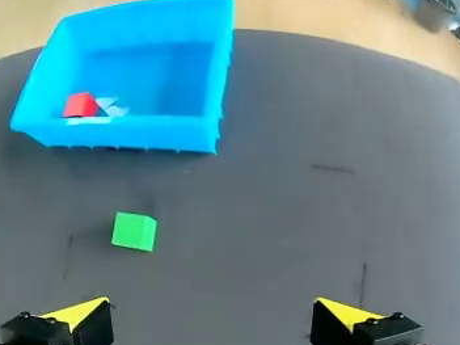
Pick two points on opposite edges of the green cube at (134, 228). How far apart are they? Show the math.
Real size ≈ 3.0 cm
Edges: (131, 248), (137, 214)
Size in pixels = √((137 - 131)² + (248 - 214)²) = 35 px
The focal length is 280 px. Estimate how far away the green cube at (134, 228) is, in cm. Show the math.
Distance from the camera = focal length · real size / size in pixels = 280 · 3.0 / 35 = 24.0 cm
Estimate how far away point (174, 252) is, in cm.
25.7
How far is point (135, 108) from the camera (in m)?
0.292
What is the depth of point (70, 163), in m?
0.288
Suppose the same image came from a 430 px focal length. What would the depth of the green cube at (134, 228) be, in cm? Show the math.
Distance from the camera = focal length · real size / size in pixels = 430 · 3.0 / 35 = 36.9 cm
